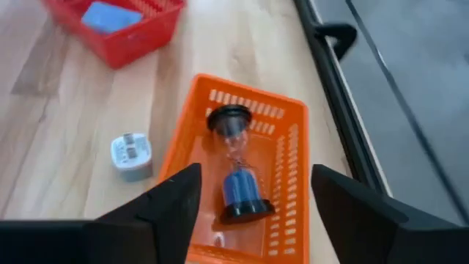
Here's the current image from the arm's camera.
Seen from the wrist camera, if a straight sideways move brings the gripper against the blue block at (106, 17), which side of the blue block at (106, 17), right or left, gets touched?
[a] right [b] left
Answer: [a]
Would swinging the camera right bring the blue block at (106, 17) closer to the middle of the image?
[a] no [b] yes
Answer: [a]
